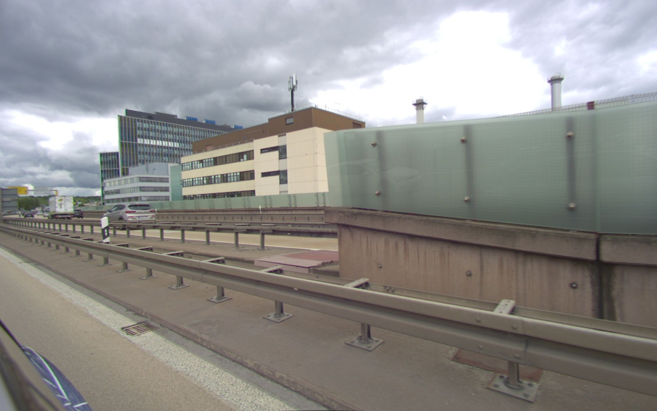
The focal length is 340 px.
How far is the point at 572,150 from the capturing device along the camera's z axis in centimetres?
302

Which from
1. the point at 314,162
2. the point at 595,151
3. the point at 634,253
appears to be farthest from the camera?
the point at 314,162

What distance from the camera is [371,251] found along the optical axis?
7248 millimetres

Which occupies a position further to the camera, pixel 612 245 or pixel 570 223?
pixel 570 223

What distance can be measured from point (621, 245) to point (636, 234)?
122 mm

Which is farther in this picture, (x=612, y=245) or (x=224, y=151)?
(x=224, y=151)

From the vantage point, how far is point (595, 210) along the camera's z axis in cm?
297

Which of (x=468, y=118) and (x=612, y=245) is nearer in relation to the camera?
(x=612, y=245)

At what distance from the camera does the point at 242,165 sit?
75.6 meters

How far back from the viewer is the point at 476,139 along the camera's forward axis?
347cm

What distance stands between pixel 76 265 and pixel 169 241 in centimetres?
233

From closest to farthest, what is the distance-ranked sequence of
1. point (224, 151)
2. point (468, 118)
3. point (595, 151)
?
point (595, 151) → point (468, 118) → point (224, 151)

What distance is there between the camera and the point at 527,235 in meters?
3.06

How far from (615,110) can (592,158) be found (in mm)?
397

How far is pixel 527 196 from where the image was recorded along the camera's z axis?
3300mm

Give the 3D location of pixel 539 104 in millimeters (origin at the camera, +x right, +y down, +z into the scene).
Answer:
(2425, -1092, 3838)

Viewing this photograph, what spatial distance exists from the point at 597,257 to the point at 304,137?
171 ft

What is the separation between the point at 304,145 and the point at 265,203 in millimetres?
25803

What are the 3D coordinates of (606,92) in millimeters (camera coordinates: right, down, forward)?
(2879, -1106, 3478)

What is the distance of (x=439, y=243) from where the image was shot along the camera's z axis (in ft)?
12.2

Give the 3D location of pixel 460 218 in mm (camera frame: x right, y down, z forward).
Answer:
(1387, 134, 3456)

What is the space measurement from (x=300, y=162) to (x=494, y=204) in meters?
51.5

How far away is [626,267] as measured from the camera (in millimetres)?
2727
